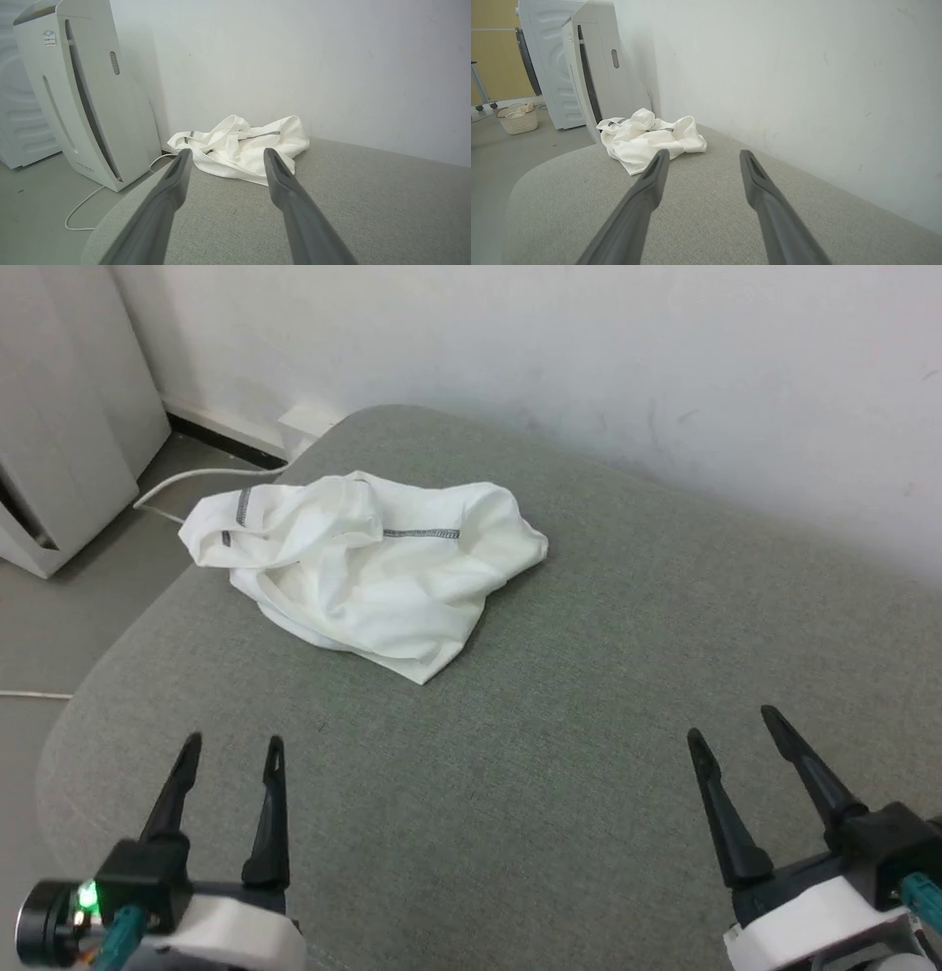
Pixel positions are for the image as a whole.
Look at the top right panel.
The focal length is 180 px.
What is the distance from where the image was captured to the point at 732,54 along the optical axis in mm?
617

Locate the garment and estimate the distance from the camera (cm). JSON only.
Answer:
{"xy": [648, 140], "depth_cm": 37.6}

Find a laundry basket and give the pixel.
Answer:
(517, 120)

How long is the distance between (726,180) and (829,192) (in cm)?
19.5

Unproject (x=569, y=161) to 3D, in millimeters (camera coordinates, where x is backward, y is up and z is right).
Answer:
(-412, -68, -312)

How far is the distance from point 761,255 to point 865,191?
390 millimetres

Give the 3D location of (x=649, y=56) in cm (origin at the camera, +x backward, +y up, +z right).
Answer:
(-105.0, 44.1, -32.1)

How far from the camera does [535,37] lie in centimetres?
110.7

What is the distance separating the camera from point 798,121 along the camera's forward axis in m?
0.51

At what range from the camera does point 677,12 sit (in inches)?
30.19

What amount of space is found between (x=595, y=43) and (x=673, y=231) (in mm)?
897

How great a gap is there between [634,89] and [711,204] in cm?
92.3

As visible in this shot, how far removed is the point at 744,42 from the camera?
566 millimetres

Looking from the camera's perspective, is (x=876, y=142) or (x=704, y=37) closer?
(x=876, y=142)

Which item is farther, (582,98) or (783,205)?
(582,98)

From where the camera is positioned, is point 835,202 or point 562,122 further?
point 562,122

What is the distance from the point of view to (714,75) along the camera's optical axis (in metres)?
0.71

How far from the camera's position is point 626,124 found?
0.42 meters

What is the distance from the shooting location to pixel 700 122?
2.821 feet
